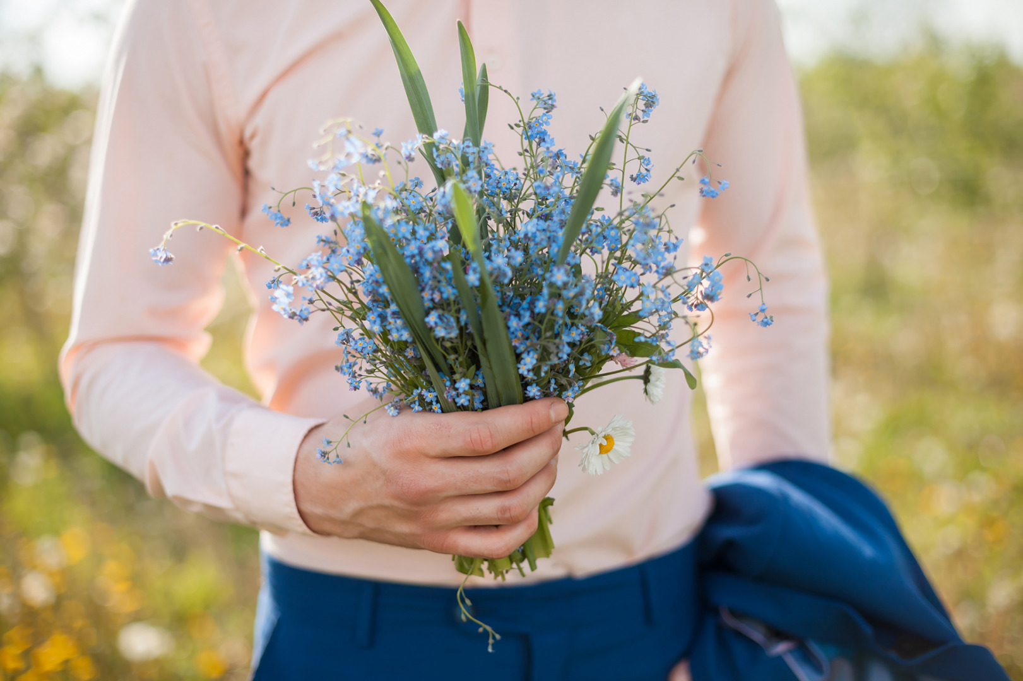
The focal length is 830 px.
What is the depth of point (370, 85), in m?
0.650
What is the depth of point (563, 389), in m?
0.518
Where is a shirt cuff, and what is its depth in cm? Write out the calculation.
Location: (266, 467)
Edges: (263, 407), (269, 531)
Apparent size = √((269 − 263)² + (531 − 407)²) = 124 px
Actual size ≈ 9.1 cm
Depth = focal length × actual size ÷ apparent size = 830 × 9.1 ÷ 124 = 60.9 cm
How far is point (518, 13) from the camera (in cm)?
64.6
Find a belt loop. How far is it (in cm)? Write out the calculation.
Location: (365, 616)
Edges: (362, 648), (368, 581)
Apparent size = √((368 − 362)² + (648 − 581)²) = 67 px
Actual size ≈ 5.5 cm
Depth = focal length × actual size ÷ apparent size = 830 × 5.5 ÷ 67 = 68.1 cm
